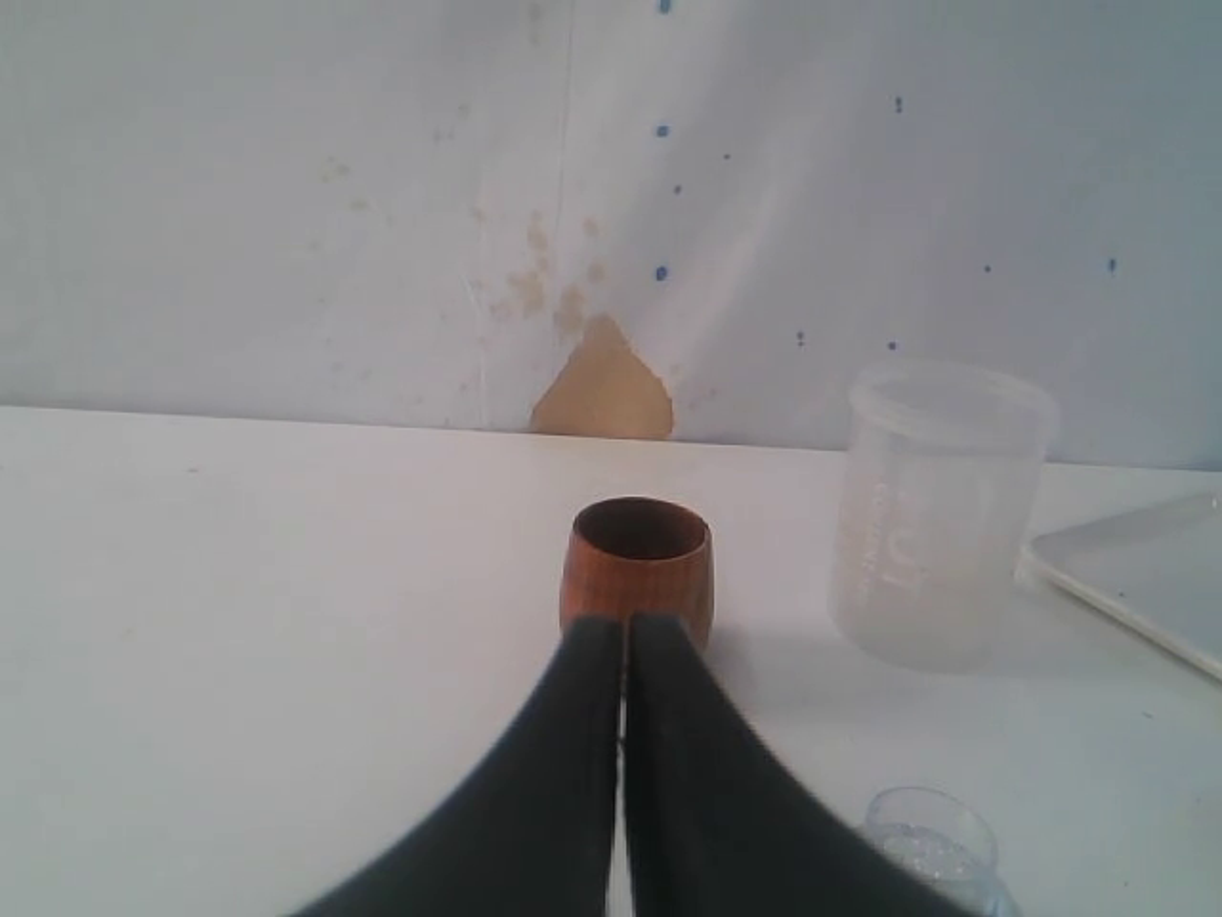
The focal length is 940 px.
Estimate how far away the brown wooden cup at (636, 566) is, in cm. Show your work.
True size ≈ 7.1 cm
Edges: (566, 557), (714, 577)
Size in the image = sqrt((714 - 566)^2 + (577 - 557)^2) = 149 px
Distance from the camera = focal length * true size / size in the image = 940 * 7.1 / 149 = 44.8 cm
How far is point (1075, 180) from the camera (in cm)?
69.0
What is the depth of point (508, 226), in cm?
69.9
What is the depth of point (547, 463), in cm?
71.3
